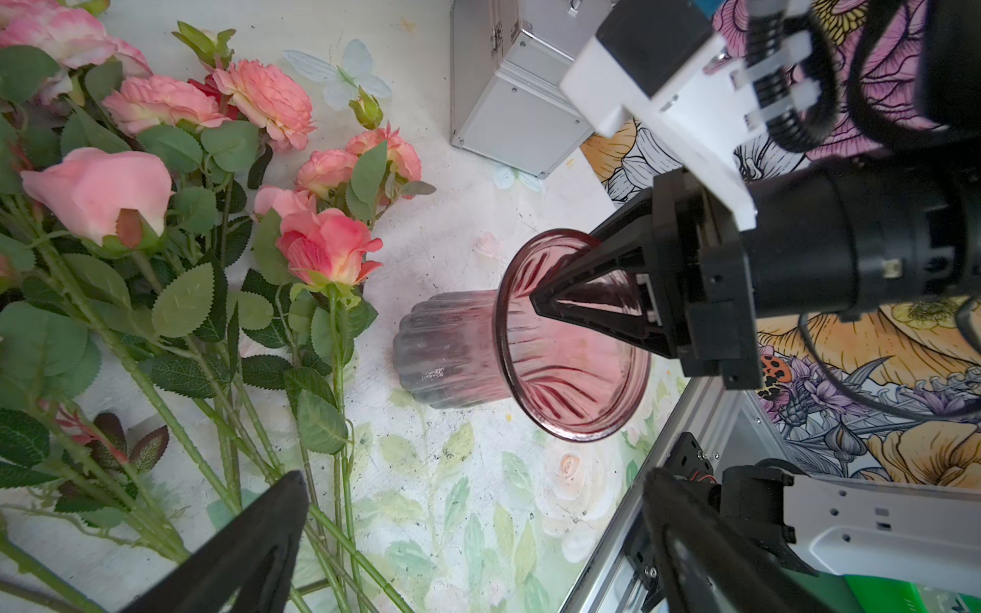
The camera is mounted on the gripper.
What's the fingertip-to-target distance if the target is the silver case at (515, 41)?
37.6 cm.
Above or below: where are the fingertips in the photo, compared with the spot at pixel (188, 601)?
Above.
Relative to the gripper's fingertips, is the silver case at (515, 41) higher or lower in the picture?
Higher.
